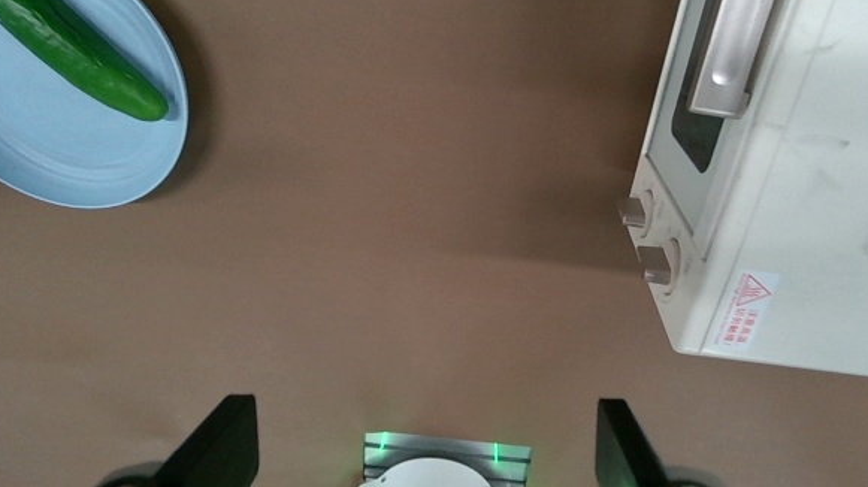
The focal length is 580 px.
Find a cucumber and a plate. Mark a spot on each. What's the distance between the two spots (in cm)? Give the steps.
Cucumber: at (27, 6), depth: about 42.1 cm
Plate: at (64, 148), depth: about 51.1 cm
Difference in the image plane: about 10.3 cm
Depth difference = 51.1 - 42.1 = 9.0 cm
Total distance = sqrt(difference in the image plane^2 + depth difference^2) = sqrt(10.3^2 + 9.0^2) = 13.7 cm
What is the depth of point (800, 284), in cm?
31.2
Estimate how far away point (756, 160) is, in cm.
28.1
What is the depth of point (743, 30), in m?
0.270
